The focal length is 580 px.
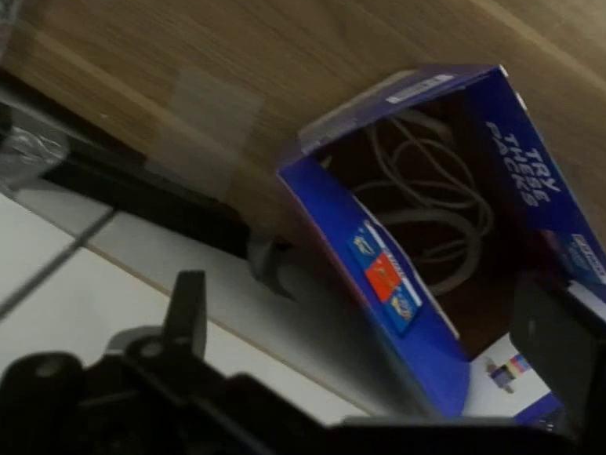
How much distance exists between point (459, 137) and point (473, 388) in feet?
0.791

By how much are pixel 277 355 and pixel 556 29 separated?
44.9 centimetres

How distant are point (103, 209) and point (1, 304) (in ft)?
0.666

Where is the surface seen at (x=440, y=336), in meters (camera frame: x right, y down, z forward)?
(0.112, 0.089, 0.485)

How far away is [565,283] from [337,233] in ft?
0.720

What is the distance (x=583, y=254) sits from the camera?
455 millimetres

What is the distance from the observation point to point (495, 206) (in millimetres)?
598

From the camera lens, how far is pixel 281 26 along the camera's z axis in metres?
0.594

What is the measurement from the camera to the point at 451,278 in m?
0.657

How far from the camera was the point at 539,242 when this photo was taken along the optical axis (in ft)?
1.712

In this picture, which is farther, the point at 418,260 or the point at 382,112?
the point at 418,260

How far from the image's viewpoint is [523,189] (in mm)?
477

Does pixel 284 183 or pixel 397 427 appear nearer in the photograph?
pixel 397 427

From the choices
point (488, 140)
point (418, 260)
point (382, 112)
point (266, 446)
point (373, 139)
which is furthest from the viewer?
point (418, 260)

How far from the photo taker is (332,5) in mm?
592

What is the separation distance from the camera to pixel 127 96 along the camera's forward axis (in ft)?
1.971

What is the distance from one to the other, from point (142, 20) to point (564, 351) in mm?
554

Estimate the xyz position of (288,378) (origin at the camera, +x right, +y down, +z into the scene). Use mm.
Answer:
(-11, 107, 410)

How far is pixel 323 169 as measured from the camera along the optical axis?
459 mm

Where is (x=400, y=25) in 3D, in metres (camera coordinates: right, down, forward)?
(0.100, -0.210, 0.602)

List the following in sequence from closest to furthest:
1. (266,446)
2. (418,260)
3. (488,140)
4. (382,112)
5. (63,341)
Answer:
(266,446) < (63,341) < (382,112) < (488,140) < (418,260)

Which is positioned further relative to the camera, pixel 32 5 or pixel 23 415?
pixel 32 5

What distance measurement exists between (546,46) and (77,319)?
0.542 meters
